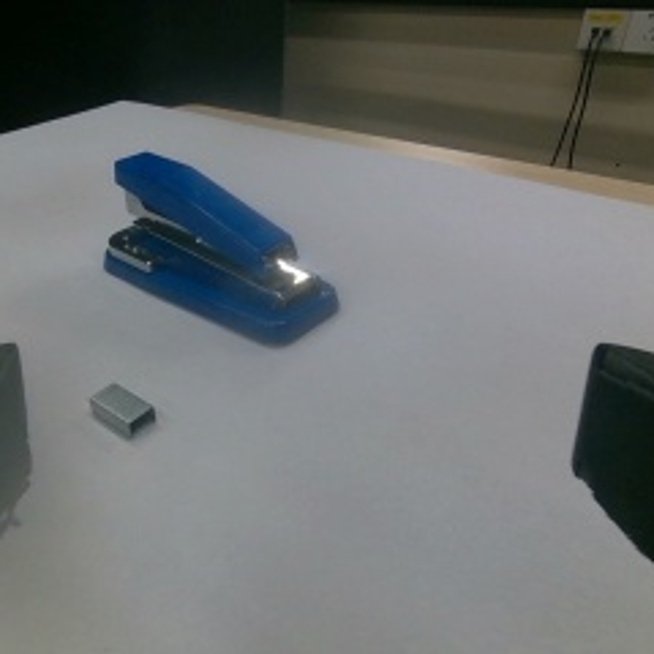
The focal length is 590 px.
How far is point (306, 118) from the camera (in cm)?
170.5
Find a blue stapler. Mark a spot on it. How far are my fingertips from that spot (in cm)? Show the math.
Where the fingertips would meet: pixel (291, 361), depth ≈ 11.2 cm
Blue stapler: pixel (203, 252), depth ≈ 29.2 cm
Ahead = object depth - fingertip depth = 29.2 - 11.2 = 18.0 cm
Right of the fingertips ≈ -2.9 cm
Down from the fingertips ≈ -4.3 cm
Straight-line distance = √(ahead² + right² + down²) = √(18.0² + (-2.9)² + (-4.3)²) = 18.7 cm
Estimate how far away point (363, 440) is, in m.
0.211
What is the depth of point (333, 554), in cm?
17.2
